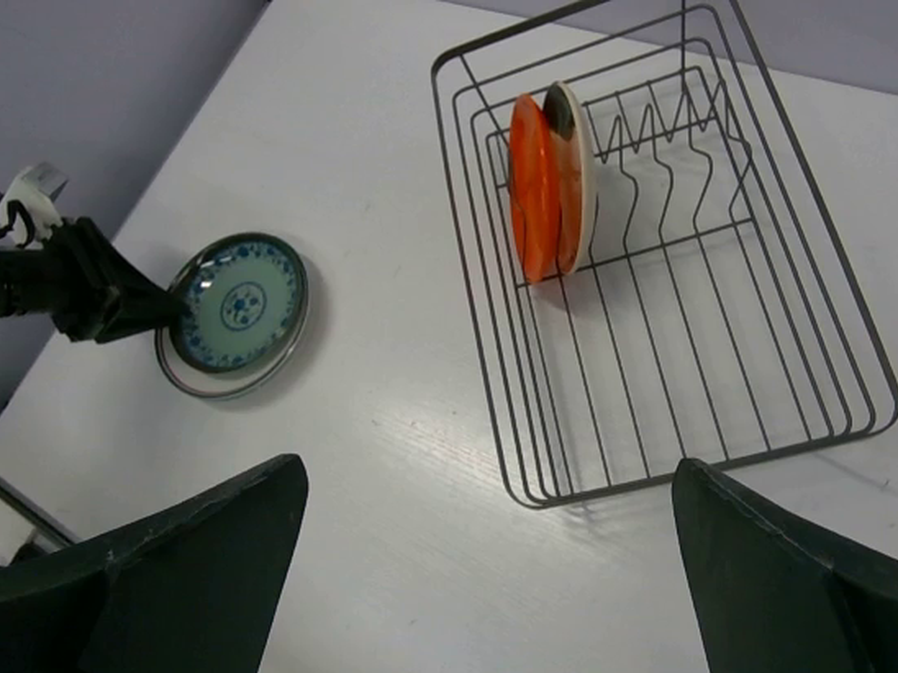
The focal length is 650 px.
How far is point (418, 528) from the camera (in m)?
0.548
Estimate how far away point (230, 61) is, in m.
0.802
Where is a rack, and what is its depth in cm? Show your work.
Pixel: (713, 336)
Edge pixels: (464, 277), (821, 198)
Span in pixels = sqrt((821 - 464)^2 + (277 - 198)^2) = 366 px
Physical span ≈ 31.6 cm
Depth = focal length * physical span / span in pixels = 650 * 31.6 / 366 = 56.1 cm
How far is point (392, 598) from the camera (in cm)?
53.6
